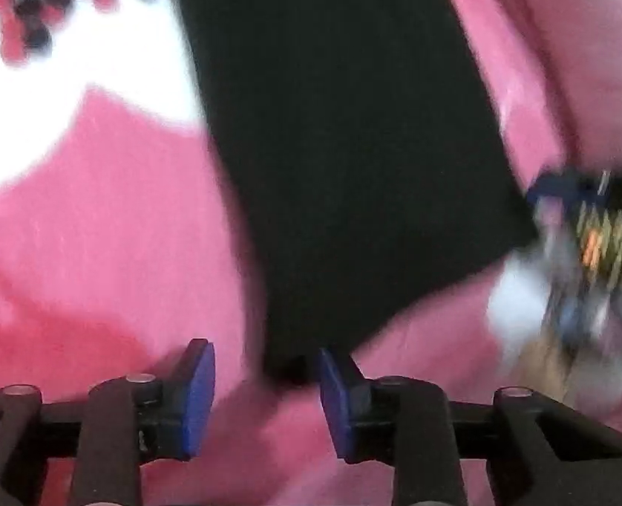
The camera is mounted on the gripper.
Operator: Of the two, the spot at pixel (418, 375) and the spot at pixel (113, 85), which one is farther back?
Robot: the spot at pixel (418, 375)
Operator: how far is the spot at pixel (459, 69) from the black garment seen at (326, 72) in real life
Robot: 116 mm
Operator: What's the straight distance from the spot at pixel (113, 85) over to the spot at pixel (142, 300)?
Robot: 71 mm
